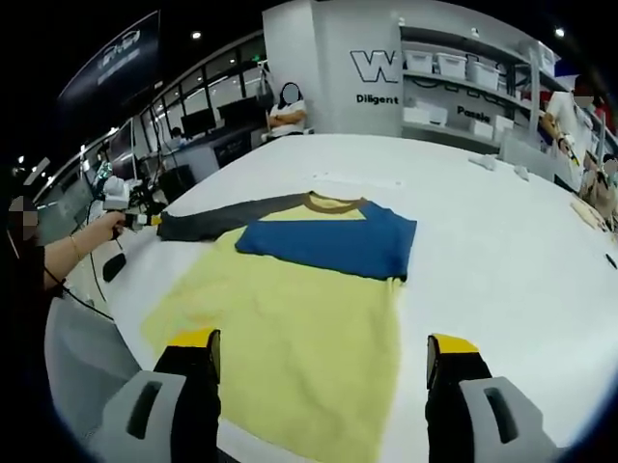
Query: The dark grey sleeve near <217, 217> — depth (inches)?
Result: 16.9 in
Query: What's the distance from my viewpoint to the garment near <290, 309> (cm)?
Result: 24.4 cm
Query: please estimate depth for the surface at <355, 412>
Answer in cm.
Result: 14.2 cm
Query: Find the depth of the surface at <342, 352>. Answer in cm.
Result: 19.5 cm
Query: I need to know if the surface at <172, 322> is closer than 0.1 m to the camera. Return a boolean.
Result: false
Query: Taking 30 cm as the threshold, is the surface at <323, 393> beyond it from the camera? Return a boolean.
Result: false
